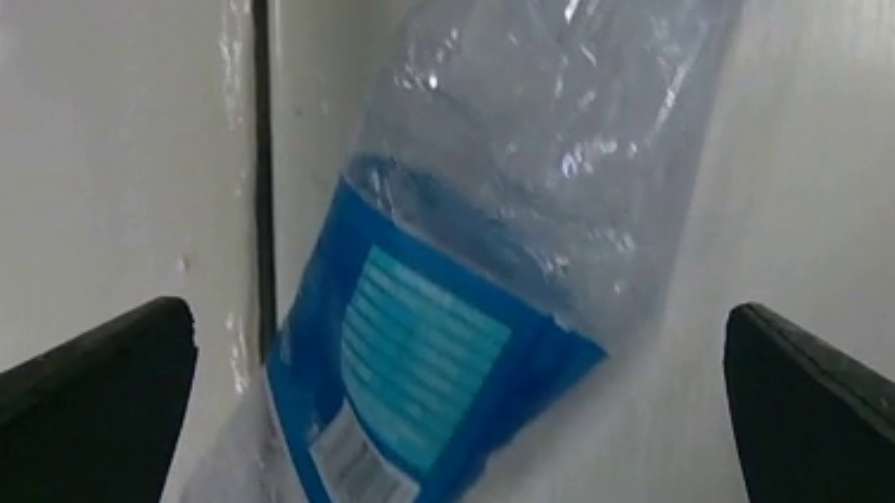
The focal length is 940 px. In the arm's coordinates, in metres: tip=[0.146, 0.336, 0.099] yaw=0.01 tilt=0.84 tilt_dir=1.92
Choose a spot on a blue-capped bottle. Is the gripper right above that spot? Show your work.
Blue-capped bottle: at (494, 255)
Going straight down, the gripper lands at: (549, 273)
Error right in the image ≈ -0.011 m
Error up in the image ≈ 0.004 m
Image right, in the arm's axes = (cos(yaw), sin(yaw)) = (cos(0.01), sin(0.01)) = (1.000, 0.010)
Image up, in the arm's axes = (-sin(yaw), cos(yaw)) = (-0.010, 1.000)
Move = error right × image right + error up × image up = -0.011 × (1.000, 0.010) + 0.004 × (-0.010, 1.000) = (-0.011, 0.004) m
New position = tip + move = (0.146, 0.336) + (-0.011, 0.004) = (0.135, 0.340) m
Distance to move = √((-0.011)² + 0.004²) = 0.012 m
Lined up (within 0.02 m)? 0.012 < 0.02, so yes
